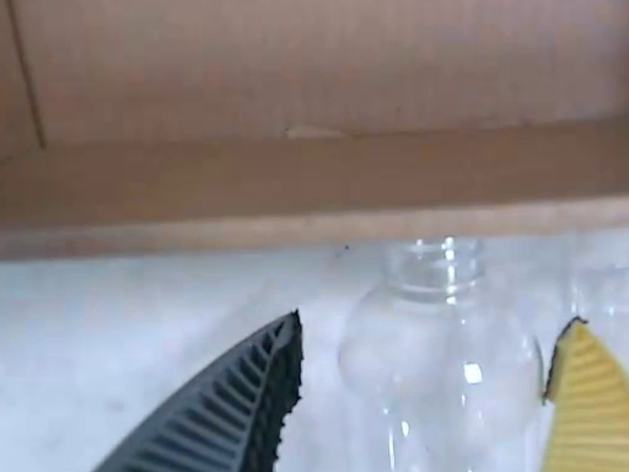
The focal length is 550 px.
Question: How far does the camera sit from the spot at [609, 42]? Report lengths in cm.
Answer: About 11.1 centimetres

Question: Check whether the distance from the camera to the spot at [570, 365] exceeds 20 centimetres.
Answer: No

Question: As seen in the photo, which lies farther from the camera: the spot at [501, 330] or the spot at [263, 457]?
Answer: The spot at [501, 330]

Question: Is the spot at [597, 130] in excess of 13 centimetres from the lens?
Answer: No

Question: depth of the spot at [48, 81]
Report lengths in cm.
Answer: About 11.8 centimetres

Question: In the actual world, the spot at [48, 81] is how far from the spot at [501, 330]? Report lengths in cm.
Answer: About 11.6 centimetres

Question: Compute the depth of the spot at [418, 92] in camera coordinates. Report lengths in cm.
Answer: About 11.6 centimetres

Question: How far apart, point to point, are the spot at [418, 92] and the spot at [609, 42]? Report lengths in cm.
Answer: About 4.0 centimetres

